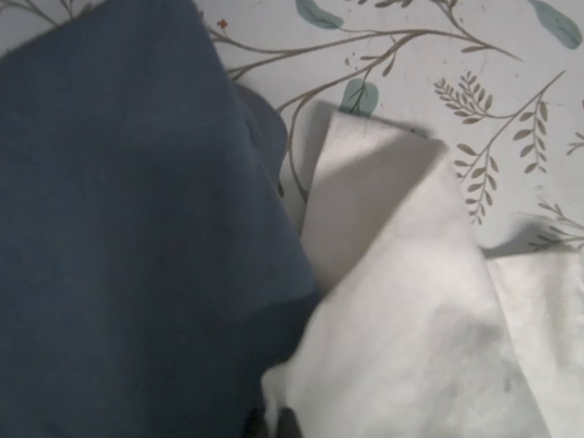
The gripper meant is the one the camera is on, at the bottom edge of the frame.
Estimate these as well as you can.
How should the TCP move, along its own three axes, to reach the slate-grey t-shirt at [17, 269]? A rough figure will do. 8 cm left, 3 cm up and 3 cm forward in the gripper frame.
